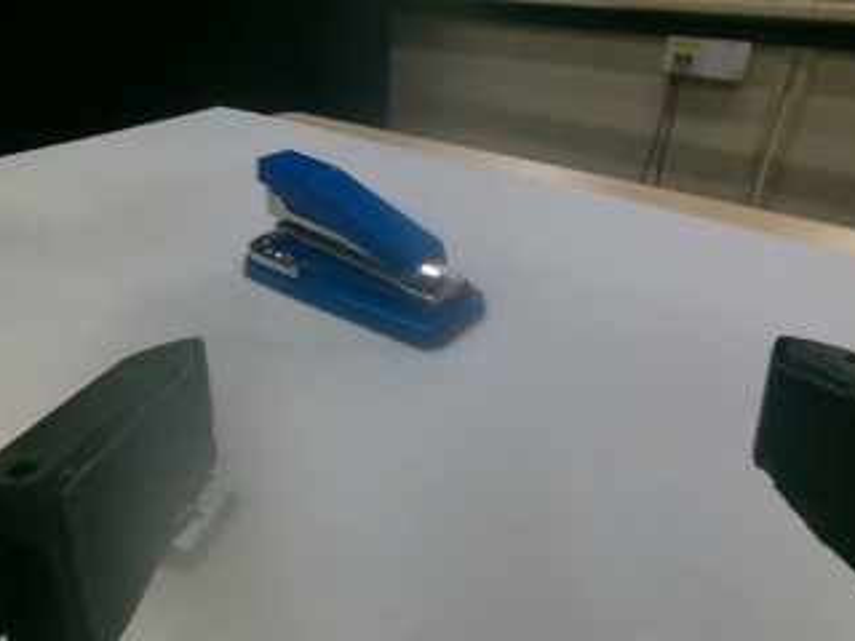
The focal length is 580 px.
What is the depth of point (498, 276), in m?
0.32
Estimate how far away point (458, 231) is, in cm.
37.2
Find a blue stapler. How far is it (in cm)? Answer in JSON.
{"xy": [348, 257], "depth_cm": 28.8}
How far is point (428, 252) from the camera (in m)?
0.27
